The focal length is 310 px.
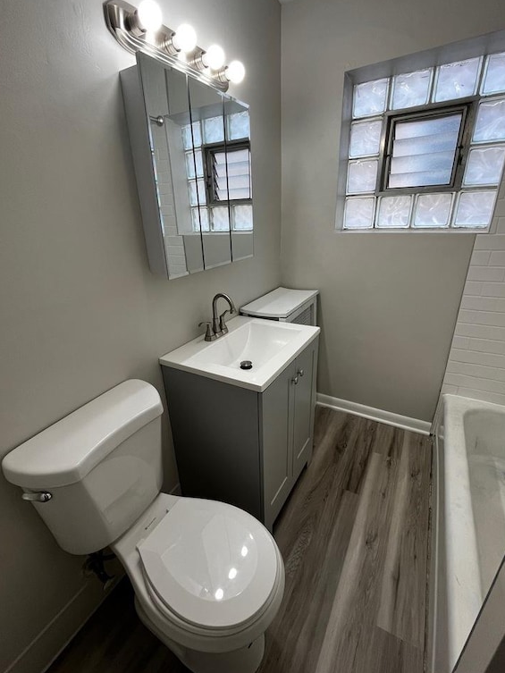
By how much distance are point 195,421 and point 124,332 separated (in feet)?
1.57

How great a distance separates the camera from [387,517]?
153cm

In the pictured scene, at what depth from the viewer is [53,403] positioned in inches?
37.5

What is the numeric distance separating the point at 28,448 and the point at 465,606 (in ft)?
4.30

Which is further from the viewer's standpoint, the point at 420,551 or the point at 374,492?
the point at 374,492

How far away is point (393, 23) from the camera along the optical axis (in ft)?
5.08

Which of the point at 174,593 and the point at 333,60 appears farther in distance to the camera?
the point at 333,60

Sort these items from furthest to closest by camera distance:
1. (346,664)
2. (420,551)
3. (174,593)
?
(420,551), (346,664), (174,593)

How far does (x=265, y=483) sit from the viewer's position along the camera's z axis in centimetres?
129

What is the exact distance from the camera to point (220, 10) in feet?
4.39

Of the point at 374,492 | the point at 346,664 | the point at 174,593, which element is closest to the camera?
the point at 174,593

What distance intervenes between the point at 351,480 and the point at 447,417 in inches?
23.7

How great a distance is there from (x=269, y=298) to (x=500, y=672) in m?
1.72

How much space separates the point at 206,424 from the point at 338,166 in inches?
63.4

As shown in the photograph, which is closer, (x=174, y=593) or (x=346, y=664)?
(x=174, y=593)

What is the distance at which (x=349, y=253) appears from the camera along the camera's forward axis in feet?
6.44

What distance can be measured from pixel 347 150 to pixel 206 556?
215 cm

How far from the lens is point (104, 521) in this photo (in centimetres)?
92

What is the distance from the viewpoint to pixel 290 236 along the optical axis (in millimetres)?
2115

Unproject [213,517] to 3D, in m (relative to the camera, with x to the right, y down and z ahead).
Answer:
(-0.13, 0.61, 1.05)

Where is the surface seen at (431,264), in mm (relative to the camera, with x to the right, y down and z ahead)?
(971, -393, 1749)

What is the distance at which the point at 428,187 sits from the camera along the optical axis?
1.81m

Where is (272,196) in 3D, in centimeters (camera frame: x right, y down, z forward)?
(12, -86, 196)
